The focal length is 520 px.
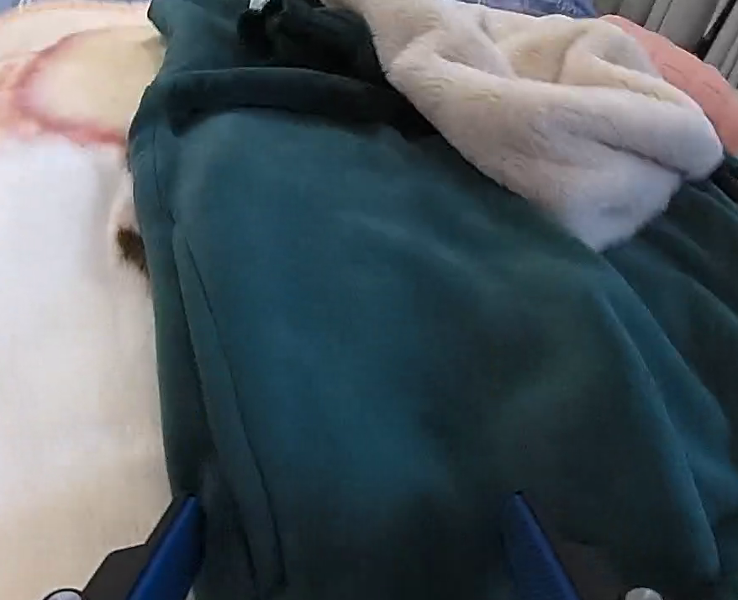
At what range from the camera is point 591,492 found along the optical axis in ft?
0.402

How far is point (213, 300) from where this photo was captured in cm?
14.0

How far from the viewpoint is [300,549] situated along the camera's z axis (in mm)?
101

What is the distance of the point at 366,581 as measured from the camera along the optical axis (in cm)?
9.9

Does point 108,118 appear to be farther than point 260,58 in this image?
No

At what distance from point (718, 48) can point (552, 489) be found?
1.542 metres

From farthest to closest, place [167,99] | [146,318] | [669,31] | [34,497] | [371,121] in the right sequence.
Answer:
[669,31] > [371,121] > [167,99] > [146,318] > [34,497]

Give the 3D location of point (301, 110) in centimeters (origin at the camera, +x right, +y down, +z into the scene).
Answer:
(-3.4, -9.9, 25.4)

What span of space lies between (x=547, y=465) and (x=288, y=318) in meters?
0.082

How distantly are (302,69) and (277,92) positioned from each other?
0.022 metres

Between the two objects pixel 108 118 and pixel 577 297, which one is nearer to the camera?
pixel 577 297

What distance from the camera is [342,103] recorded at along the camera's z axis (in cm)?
25.9

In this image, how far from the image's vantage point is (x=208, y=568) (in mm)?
101

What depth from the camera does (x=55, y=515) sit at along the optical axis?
0.104m

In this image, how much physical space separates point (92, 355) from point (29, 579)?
0.070 m

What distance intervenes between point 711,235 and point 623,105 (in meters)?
0.112

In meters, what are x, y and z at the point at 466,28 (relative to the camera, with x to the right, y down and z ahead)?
(0.053, -0.149, 0.252)

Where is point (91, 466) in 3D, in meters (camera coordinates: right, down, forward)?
(-0.073, 0.042, 0.117)

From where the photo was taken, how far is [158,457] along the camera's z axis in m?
0.124

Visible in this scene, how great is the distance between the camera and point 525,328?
157mm

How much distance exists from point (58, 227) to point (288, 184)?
0.304 feet

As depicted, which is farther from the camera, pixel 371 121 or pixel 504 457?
pixel 371 121

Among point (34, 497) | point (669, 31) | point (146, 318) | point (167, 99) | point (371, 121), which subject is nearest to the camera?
point (34, 497)
